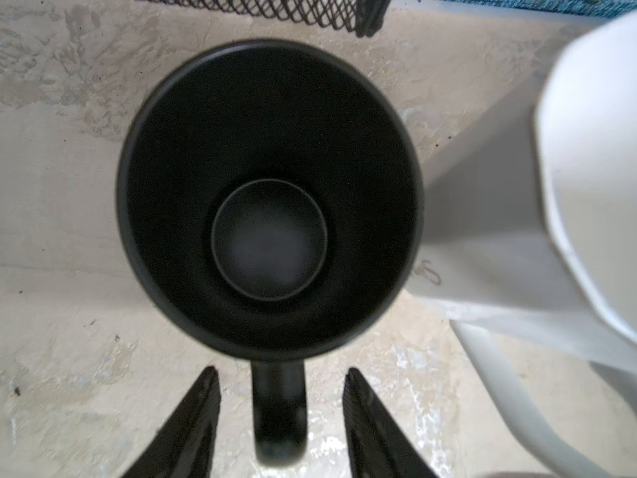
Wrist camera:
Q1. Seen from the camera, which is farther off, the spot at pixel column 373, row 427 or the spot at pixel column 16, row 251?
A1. spot at pixel column 16, row 251

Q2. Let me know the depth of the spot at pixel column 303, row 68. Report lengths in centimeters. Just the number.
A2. 8.0

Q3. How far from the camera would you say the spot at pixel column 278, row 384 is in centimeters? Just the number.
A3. 7.9

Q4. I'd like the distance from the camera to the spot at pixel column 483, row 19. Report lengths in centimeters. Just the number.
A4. 21.8

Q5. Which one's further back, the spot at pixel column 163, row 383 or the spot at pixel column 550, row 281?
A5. spot at pixel column 163, row 383

